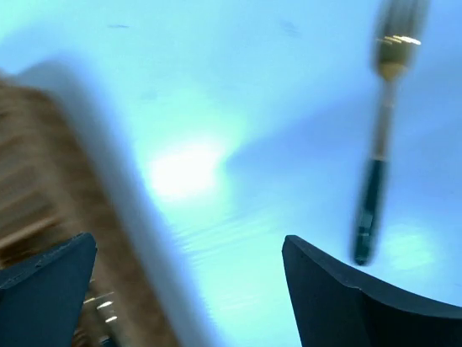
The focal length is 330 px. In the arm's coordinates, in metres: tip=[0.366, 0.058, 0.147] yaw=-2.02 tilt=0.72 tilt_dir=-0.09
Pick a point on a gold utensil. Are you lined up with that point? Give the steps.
Gold utensil: at (400, 24)
Spot straight below the gripper: (240, 192)
Gap right in the image ~ 0.104 m
Gap up in the image ~ 0.118 m
Image right, in the arm's axes = (cos(yaw), sin(yaw)) = (cos(-2.02), sin(-2.02)) = (-0.434, -0.901)
Image up, in the arm's axes = (-sin(yaw), cos(yaw)) = (0.901, -0.434)
Move = gap right * image right + gap up * image up = 0.104 * (-0.434, -0.901) + 0.118 * (0.901, -0.434) = (0.061, -0.145) m
Target = tip + move = (0.366, 0.058) + (0.061, -0.145) = (0.427, -0.087) m
Distance to move = sqrt(0.061**2 + (-0.145)**2) = 0.157 m
Lined up (within 0.02 m)? 0.157 >= 0.02, so no
